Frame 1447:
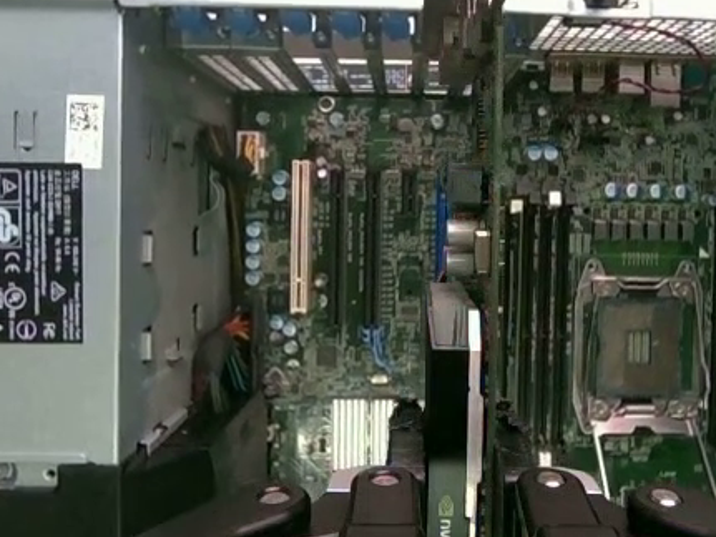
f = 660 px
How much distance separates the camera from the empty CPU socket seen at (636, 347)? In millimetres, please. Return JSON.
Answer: {"answer_mm": 372}
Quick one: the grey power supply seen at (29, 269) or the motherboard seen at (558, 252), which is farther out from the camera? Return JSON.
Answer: {"answer": "motherboard"}
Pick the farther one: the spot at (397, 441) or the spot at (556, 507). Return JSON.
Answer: {"answer": "spot at (397, 441)"}
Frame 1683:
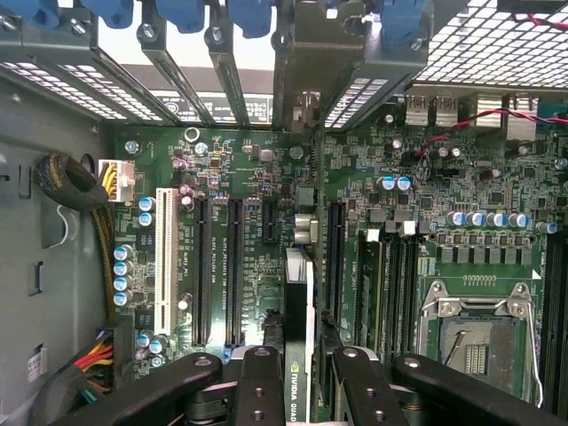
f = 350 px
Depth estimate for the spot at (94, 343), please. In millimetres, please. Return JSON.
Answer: {"answer_mm": 186}
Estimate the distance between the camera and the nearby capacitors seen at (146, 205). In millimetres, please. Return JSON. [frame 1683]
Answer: {"answer_mm": 208}
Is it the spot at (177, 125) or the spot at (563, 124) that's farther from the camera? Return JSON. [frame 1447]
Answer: {"answer": "spot at (563, 124)"}
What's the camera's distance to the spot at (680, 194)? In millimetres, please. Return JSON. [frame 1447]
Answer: {"answer_mm": 358}
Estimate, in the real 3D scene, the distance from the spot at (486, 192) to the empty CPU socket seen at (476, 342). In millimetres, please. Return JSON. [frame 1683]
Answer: {"answer_mm": 97}
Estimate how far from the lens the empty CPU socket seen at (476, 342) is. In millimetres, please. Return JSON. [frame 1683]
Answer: {"answer_mm": 223}
